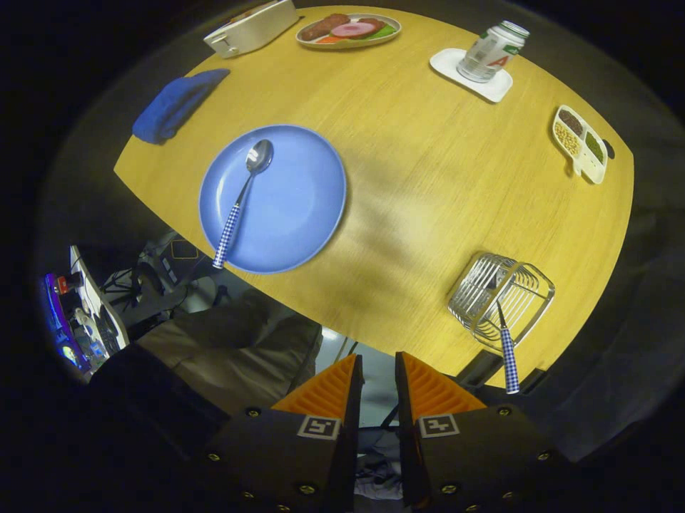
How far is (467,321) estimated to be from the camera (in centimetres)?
22.4

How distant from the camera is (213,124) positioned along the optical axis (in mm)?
288

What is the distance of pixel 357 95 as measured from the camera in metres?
0.263

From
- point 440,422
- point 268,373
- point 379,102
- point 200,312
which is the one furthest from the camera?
point 200,312

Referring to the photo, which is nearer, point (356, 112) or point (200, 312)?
point (356, 112)

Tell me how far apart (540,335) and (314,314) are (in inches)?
15.46

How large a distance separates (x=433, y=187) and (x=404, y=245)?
3.77 inches

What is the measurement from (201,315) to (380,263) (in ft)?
1.328

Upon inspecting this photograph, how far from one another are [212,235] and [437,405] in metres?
0.312

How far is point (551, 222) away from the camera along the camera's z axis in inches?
10.09

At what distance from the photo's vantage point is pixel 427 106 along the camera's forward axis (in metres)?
0.255

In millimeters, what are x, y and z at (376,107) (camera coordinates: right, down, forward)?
(36, -242, 263)

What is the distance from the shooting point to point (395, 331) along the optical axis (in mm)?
302

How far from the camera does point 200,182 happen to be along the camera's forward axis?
0.303 meters

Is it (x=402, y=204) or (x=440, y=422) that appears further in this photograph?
(x=402, y=204)

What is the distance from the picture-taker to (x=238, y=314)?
54.3 cm

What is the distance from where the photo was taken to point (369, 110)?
0.869 ft

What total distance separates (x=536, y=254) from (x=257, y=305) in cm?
68.3

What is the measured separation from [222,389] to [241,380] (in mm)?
49

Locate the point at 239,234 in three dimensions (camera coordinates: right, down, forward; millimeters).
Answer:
(-138, -35, 291)

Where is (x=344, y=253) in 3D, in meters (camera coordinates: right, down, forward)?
(0.002, -0.005, 0.293)

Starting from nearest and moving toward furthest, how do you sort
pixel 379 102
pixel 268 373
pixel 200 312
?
pixel 379 102 < pixel 268 373 < pixel 200 312

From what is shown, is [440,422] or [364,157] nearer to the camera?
[440,422]
